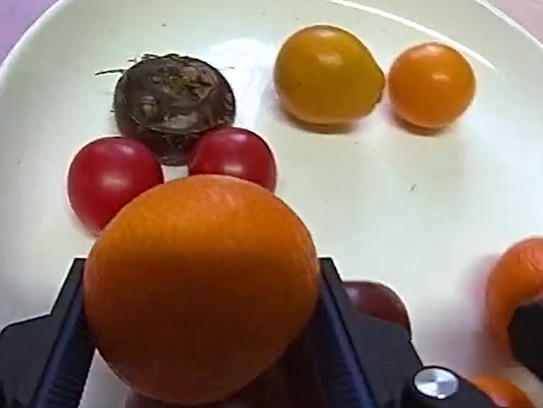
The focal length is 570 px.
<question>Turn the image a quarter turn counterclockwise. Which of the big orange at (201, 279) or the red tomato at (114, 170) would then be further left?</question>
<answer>the red tomato</answer>
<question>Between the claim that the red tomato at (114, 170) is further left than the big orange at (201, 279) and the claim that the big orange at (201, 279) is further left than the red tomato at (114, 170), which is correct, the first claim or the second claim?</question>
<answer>the first claim</answer>
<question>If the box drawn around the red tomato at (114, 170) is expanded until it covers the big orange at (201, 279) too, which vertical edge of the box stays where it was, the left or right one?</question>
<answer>left</answer>
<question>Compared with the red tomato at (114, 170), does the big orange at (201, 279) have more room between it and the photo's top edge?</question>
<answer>yes</answer>
